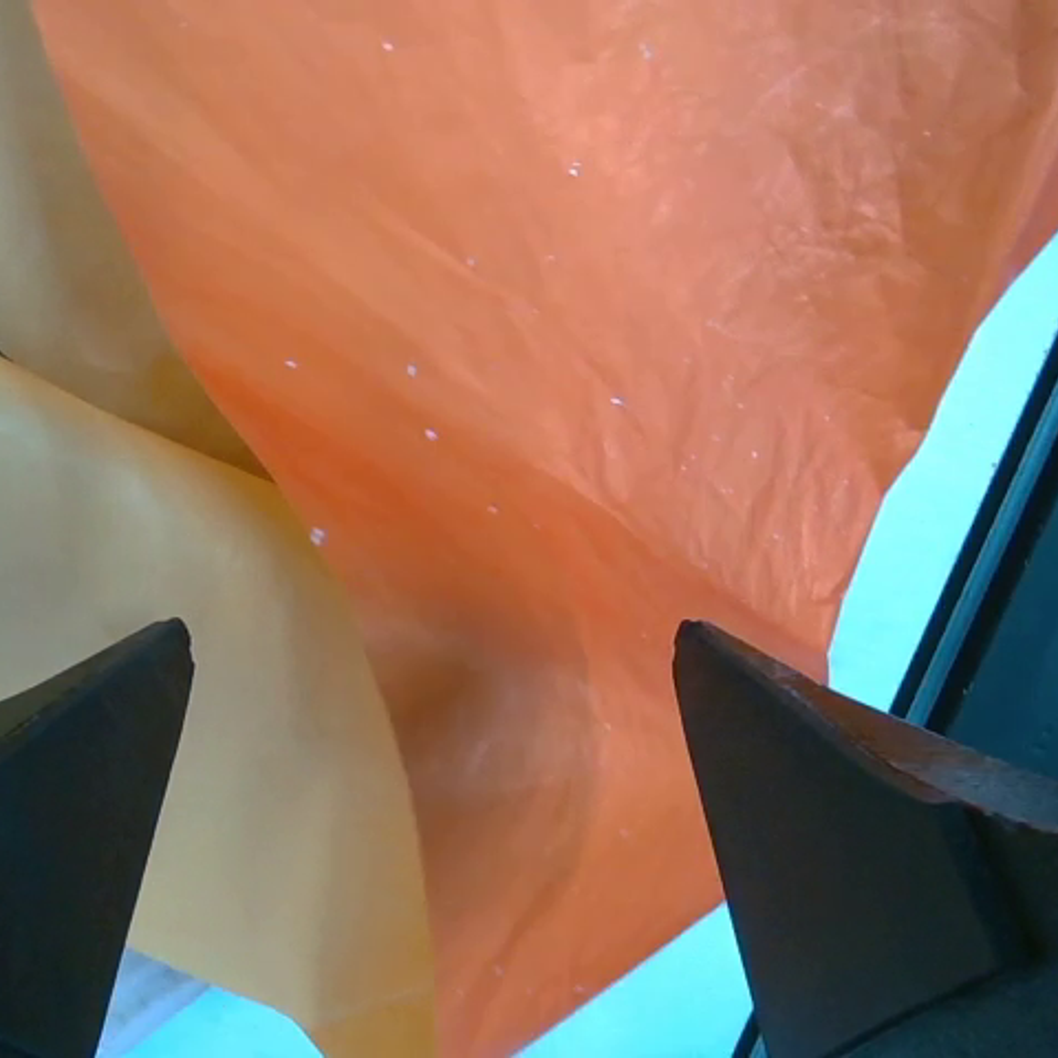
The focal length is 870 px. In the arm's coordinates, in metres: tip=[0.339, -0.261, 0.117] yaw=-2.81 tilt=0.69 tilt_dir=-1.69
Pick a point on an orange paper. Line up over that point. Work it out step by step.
Orange paper: at (583, 303)
Going straight down, the gripper lands at: (314, 513)
Offset right in the image: about 0.077 m
Offset up in the image: about 0.056 m
Image right, in the arm's axes = (cos(yaw), sin(yaw)) = (cos(-2.81), sin(-2.81)) = (-0.946, -0.326)
Image up, in the arm's axes = (-sin(yaw), cos(yaw)) = (0.326, -0.946)
Move = offset right * image right + offset up * image up = 0.077 * (-0.946, -0.326) + 0.056 * (0.326, -0.946) = (-0.055, -0.078) m
New position = tip + move = (0.339, -0.261) + (-0.055, -0.078) = (0.284, -0.339) m
Distance to move = sqrt((-0.055)^2 + (-0.078)^2) = 0.095 m
Lined up to begin with (within 0.02 m)? 0.095 >= 0.02, so no
